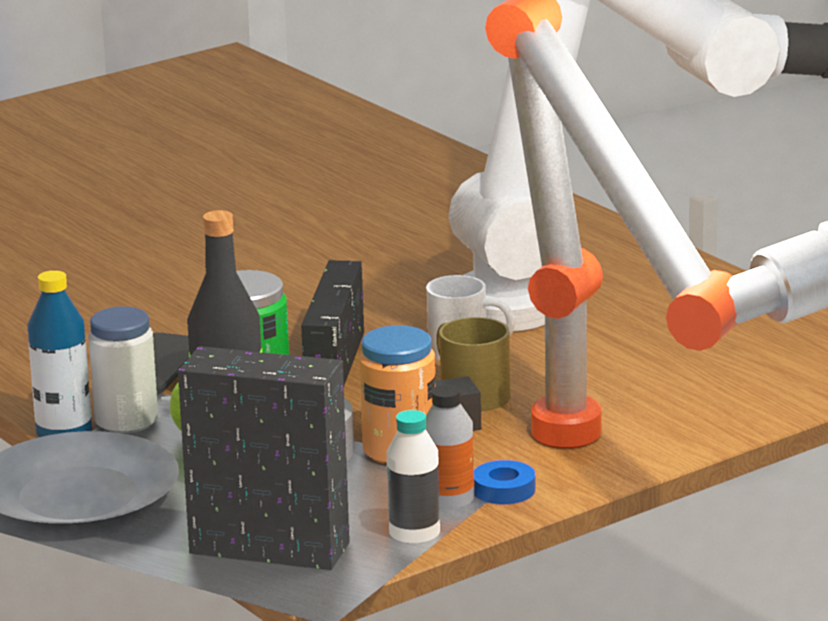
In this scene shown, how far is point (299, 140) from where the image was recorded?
428.1 centimetres

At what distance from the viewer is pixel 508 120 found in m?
3.612

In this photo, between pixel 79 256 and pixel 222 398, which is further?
pixel 79 256

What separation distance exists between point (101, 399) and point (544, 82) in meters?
0.631

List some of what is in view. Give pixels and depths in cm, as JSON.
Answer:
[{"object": "jar", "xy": [122, 370], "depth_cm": 340.8}, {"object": "plate", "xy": [83, 477], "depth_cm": 333.9}]

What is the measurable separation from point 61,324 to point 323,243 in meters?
0.625

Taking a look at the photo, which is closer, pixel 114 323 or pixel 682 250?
pixel 682 250

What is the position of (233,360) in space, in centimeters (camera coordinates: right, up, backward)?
(-18.0, -5.0, -311.7)

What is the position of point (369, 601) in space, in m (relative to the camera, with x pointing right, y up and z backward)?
(-0.044, -0.289, -3.108)

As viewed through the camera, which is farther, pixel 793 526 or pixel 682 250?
pixel 793 526

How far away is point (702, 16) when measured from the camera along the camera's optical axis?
3.666 meters

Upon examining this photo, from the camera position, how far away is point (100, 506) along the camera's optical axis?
3275 mm

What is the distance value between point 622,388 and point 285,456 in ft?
1.817

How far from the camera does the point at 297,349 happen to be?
3.640 m

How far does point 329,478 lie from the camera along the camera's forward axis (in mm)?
3103

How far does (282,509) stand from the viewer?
312.9 cm

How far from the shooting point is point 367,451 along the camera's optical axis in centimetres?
336.3

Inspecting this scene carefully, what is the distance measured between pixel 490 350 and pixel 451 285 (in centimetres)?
19.9
